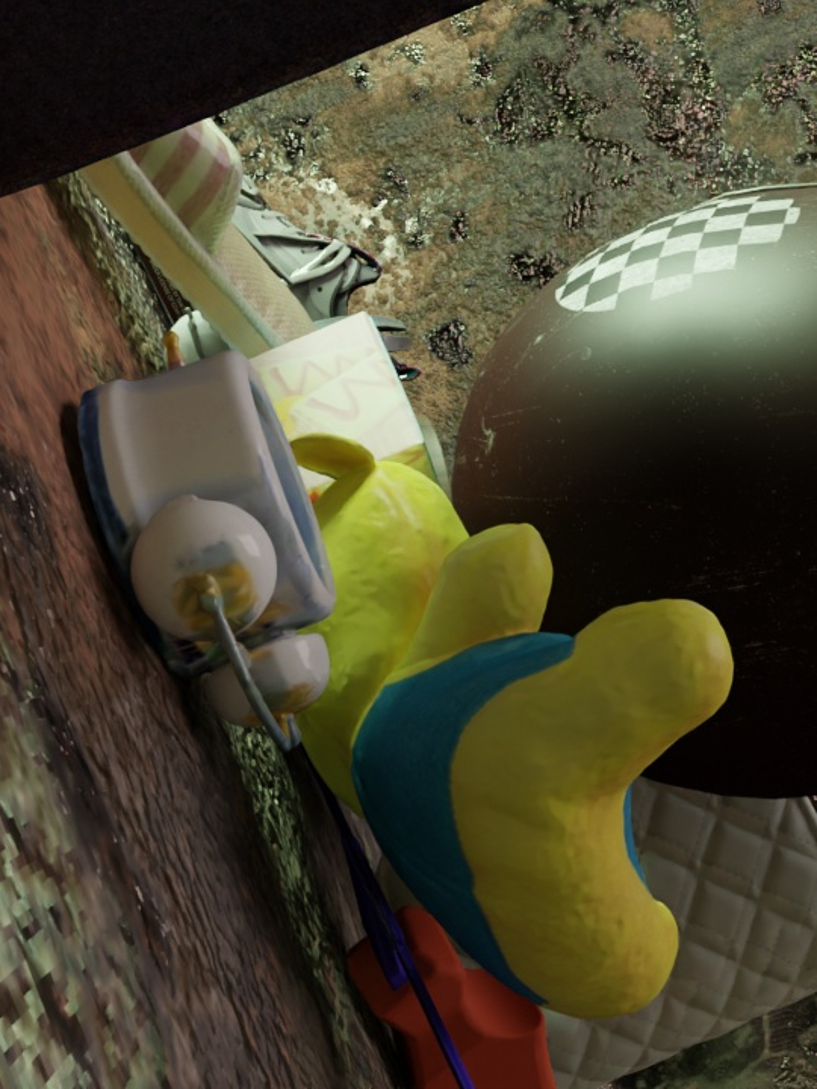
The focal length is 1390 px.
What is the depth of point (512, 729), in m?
0.41
